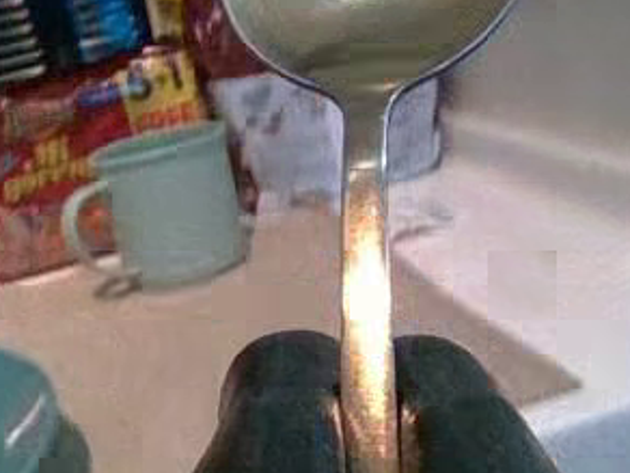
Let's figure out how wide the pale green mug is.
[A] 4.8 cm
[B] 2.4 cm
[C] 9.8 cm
[C]
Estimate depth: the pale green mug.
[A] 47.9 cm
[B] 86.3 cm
[A]
